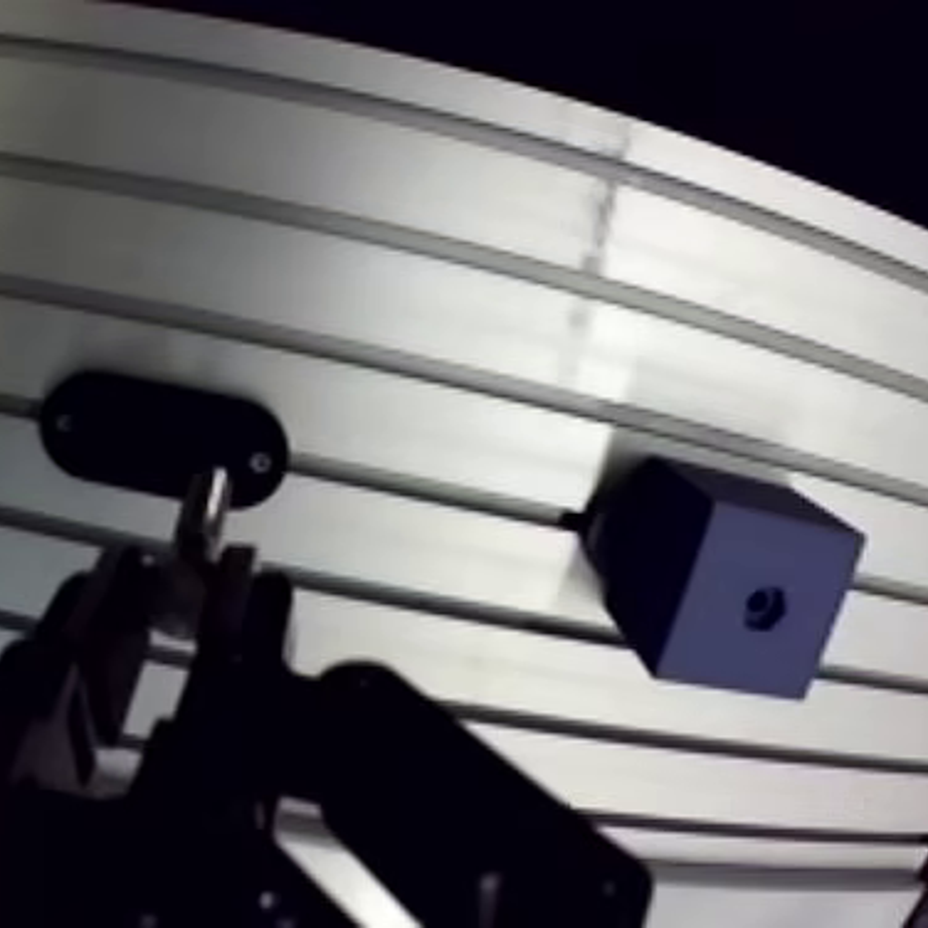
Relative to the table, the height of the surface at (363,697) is 26.9 centimeters.
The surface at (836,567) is 7.1 centimeters above the table.
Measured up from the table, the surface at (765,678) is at 7.1 centimeters.
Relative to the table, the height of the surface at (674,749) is 0.0 centimeters.
